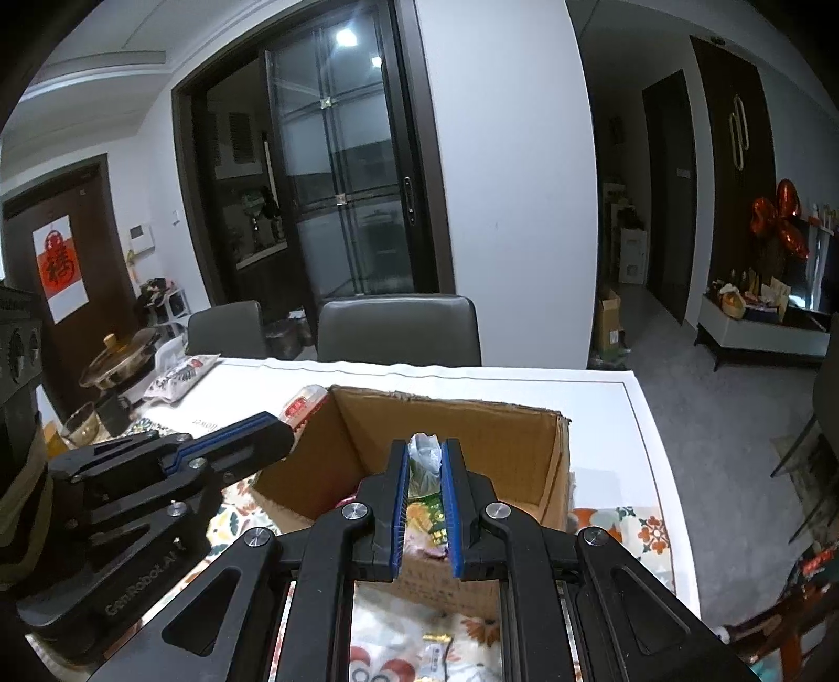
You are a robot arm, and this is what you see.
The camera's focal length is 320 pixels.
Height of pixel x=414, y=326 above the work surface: 5.5 cm
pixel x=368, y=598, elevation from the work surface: 0.0 cm
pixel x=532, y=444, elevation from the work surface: 11.3 cm
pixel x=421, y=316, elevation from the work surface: 7.2 cm
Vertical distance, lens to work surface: 32.7 cm
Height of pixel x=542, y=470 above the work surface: 7.6 cm
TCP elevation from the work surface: 23.0 cm
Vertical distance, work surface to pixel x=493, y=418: 14.0 cm
